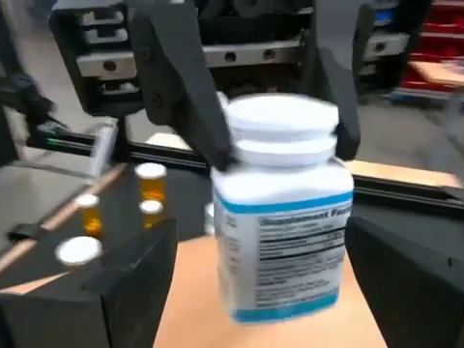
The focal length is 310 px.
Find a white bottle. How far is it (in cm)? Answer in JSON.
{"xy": [283, 194], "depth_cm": 10.3}
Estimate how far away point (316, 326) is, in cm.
21.1
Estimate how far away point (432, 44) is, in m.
3.50
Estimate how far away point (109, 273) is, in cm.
6.6
